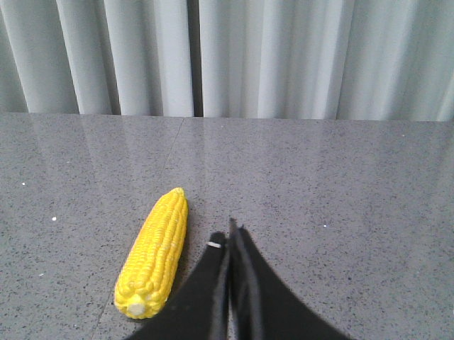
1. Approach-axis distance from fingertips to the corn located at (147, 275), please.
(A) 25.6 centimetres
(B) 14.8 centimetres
B
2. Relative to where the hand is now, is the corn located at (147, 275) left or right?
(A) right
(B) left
B
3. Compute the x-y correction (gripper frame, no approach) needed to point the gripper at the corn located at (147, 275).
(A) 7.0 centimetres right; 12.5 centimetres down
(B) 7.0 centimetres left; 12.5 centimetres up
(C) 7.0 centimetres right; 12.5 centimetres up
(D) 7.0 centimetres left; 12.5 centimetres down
D
